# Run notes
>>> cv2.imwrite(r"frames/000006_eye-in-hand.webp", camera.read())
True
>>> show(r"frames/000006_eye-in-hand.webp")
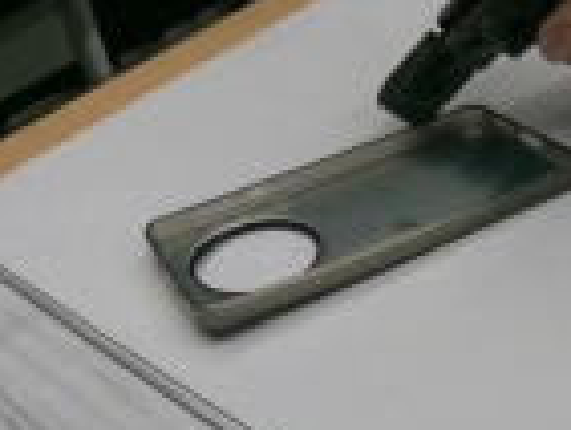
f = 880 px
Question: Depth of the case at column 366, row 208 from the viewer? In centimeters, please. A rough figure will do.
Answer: 37

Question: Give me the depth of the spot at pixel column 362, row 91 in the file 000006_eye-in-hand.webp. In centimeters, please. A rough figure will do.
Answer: 47

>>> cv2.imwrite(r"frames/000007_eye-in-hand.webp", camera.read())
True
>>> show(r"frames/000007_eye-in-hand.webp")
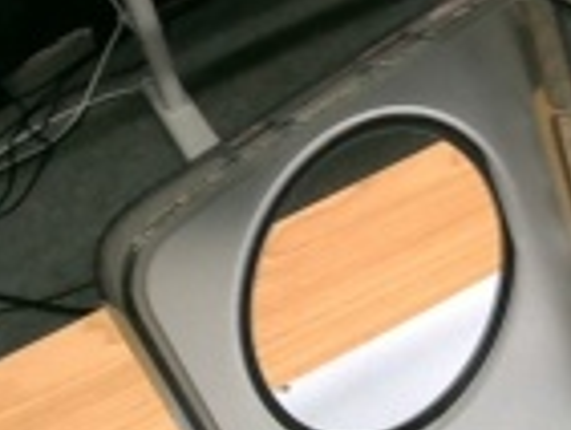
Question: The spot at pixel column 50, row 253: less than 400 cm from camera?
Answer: Yes.

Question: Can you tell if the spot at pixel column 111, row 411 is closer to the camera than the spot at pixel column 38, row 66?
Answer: Yes.

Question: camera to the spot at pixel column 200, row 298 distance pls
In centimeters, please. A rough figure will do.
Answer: 12

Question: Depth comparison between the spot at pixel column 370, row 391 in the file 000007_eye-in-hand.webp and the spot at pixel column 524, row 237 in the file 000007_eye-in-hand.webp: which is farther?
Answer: spot at pixel column 370, row 391 in the file 000007_eye-in-hand.webp

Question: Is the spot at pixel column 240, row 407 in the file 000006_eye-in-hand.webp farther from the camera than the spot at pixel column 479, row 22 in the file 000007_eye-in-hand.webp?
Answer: Yes.

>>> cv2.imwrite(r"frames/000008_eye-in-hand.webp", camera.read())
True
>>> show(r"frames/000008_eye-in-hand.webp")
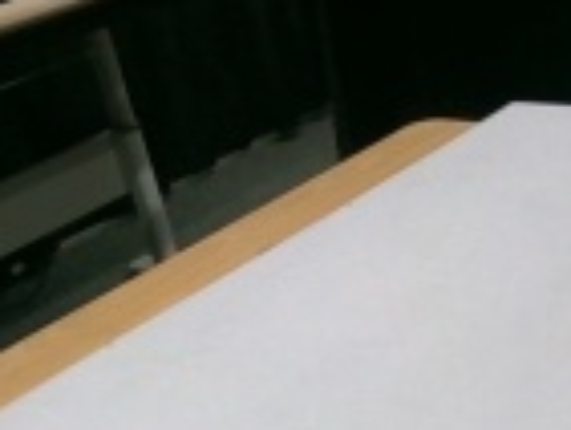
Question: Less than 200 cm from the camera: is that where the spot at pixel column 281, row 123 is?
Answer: No.

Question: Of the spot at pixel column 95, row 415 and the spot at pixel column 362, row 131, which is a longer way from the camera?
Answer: spot at pixel column 362, row 131

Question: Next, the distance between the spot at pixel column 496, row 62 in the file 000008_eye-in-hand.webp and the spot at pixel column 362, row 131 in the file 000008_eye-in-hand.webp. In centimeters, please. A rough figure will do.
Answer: 27

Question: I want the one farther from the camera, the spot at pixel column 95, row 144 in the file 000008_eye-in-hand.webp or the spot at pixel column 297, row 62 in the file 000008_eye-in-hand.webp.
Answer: spot at pixel column 297, row 62 in the file 000008_eye-in-hand.webp

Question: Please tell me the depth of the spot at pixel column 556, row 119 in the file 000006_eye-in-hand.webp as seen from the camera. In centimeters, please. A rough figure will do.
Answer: 40

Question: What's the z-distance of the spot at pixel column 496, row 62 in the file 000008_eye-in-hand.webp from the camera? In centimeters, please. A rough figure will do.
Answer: 163

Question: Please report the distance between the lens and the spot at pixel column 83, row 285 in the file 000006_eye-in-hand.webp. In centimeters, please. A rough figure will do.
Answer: 36

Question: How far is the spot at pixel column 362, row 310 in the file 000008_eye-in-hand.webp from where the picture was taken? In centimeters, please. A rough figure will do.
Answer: 47

